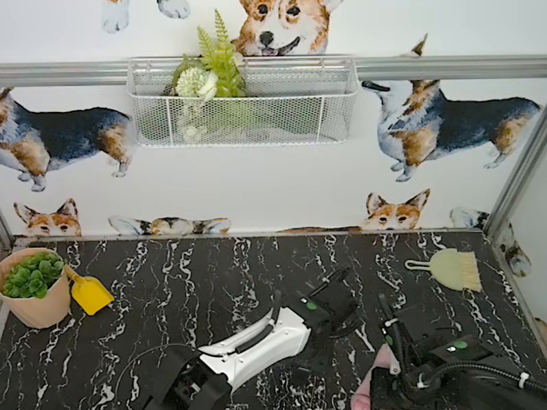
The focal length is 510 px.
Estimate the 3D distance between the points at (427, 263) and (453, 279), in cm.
6.9
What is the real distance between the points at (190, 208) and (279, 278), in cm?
27.7
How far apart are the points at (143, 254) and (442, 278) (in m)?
0.687
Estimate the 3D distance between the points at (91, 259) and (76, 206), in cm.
13.1
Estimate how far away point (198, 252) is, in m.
1.216
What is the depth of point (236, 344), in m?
0.661
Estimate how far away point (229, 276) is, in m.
1.168
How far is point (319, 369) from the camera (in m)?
0.910
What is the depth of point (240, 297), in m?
1.126
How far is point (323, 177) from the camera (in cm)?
115.5
